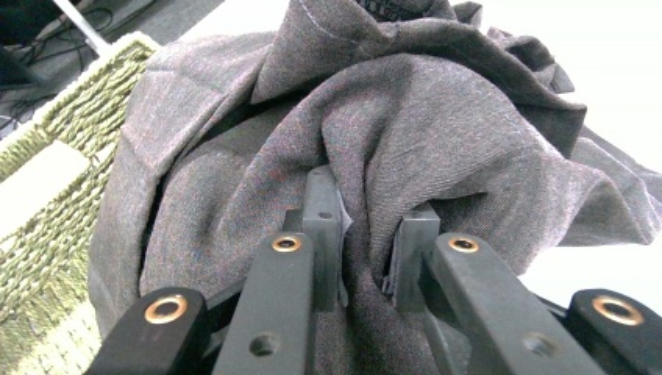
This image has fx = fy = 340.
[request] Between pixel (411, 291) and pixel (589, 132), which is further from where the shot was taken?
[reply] Pixel (589, 132)
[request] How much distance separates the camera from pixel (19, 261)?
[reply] 10.2 inches
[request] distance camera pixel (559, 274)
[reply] 9.4 inches
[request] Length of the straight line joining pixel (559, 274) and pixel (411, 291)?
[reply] 8.3 inches
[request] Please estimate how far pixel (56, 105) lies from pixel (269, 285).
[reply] 9.8 inches
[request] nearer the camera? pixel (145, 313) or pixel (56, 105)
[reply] Pixel (145, 313)
